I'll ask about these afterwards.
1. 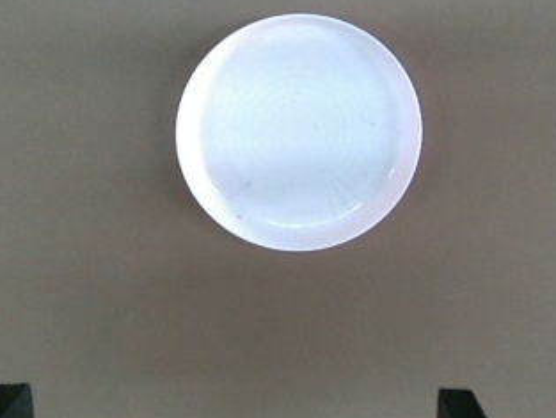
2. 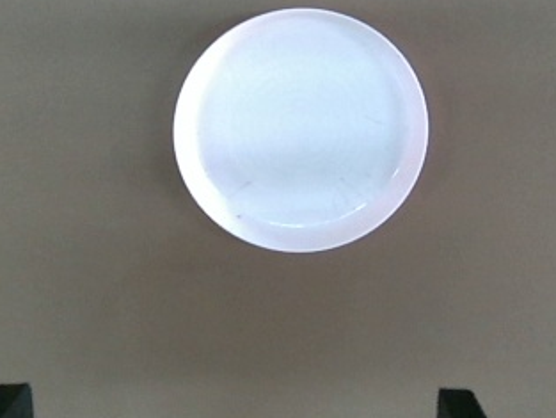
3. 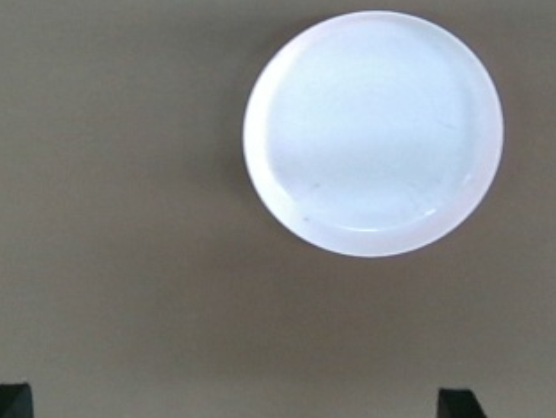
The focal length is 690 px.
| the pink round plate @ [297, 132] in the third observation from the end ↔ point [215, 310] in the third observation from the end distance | 17 cm |
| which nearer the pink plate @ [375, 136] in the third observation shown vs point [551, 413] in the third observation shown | The pink plate @ [375, 136] in the third observation shown |
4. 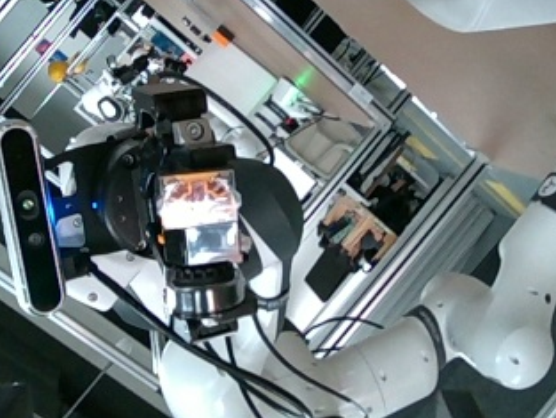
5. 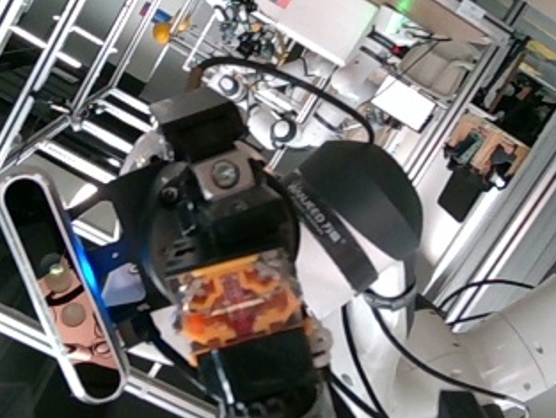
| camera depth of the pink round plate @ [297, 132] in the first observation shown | 53 cm |
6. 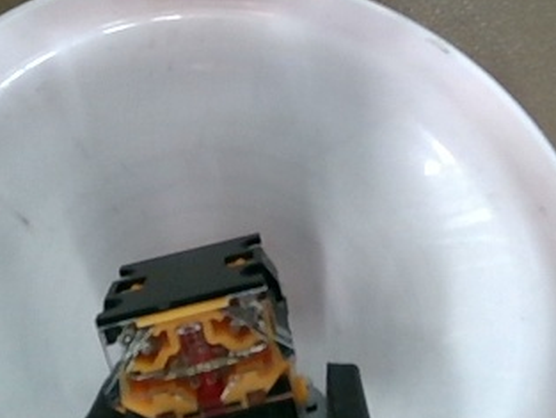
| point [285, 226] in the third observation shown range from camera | 54 cm |
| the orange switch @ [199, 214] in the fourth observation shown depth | 34 cm |
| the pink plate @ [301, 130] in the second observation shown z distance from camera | 51 cm |
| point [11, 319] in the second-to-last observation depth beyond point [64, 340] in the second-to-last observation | 117 cm |
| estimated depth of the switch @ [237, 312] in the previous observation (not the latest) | 20 cm |
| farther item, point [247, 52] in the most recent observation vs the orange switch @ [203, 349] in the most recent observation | Point [247, 52] in the most recent observation |
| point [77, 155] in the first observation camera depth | 54 cm |
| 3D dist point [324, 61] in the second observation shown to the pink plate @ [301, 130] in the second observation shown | 5 cm |
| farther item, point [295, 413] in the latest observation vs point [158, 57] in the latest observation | Point [158, 57] in the latest observation |
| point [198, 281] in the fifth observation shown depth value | 20 cm |
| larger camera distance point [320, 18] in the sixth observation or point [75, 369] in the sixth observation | Point [75, 369] in the sixth observation |
